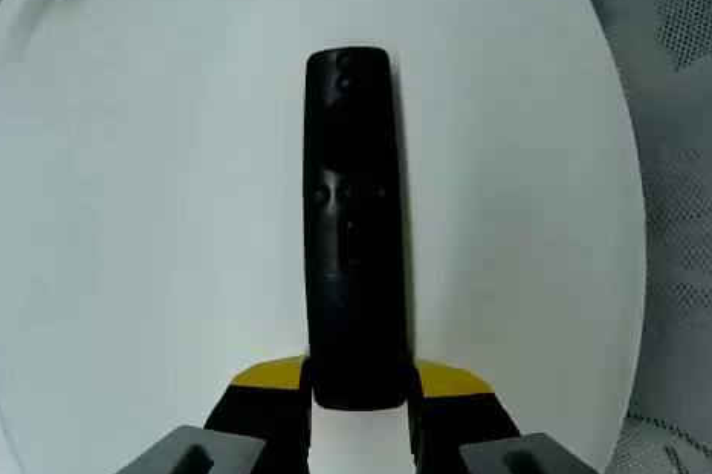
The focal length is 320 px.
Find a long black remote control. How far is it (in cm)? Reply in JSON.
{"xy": [353, 214], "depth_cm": 11.6}
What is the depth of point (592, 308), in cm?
12.1
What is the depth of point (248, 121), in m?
0.143
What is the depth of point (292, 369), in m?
0.090
